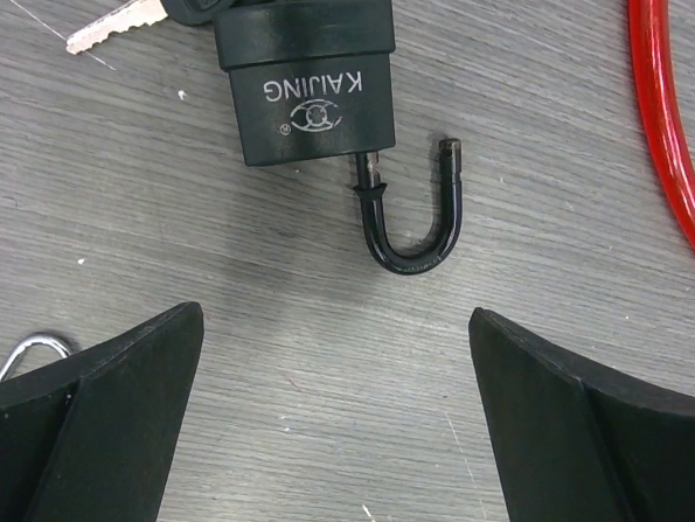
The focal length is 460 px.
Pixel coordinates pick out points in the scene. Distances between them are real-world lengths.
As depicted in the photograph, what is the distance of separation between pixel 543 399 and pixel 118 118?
16.0 centimetres

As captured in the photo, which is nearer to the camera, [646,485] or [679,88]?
[646,485]

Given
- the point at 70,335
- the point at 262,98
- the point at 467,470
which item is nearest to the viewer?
the point at 262,98

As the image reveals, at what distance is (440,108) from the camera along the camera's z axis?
17.9cm

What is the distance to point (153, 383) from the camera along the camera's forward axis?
11.0 cm

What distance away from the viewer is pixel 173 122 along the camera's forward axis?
16.4 centimetres

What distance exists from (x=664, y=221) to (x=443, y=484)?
0.532ft

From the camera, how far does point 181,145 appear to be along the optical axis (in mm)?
167

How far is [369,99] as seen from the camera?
150mm

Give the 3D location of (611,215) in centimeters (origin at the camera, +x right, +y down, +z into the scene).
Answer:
(11.7, -2.0, 20.3)

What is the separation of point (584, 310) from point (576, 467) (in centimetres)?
14.9

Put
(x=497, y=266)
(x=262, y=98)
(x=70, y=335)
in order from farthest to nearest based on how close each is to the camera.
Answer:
1. (x=497, y=266)
2. (x=70, y=335)
3. (x=262, y=98)

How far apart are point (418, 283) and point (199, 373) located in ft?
0.33

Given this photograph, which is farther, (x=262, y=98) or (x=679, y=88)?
(x=679, y=88)

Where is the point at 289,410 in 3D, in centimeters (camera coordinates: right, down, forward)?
(-2.6, 6.6, 20.2)

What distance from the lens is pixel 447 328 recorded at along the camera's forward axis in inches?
8.03

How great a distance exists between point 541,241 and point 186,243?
149 mm

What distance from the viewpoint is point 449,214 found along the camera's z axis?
0.18m

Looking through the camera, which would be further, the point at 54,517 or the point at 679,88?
the point at 679,88

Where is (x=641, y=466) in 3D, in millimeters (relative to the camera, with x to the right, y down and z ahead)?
(42, 29, 65)

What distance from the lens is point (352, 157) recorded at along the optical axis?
0.584ft

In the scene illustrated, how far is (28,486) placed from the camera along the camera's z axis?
6.7 centimetres

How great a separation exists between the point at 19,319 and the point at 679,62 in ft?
0.93
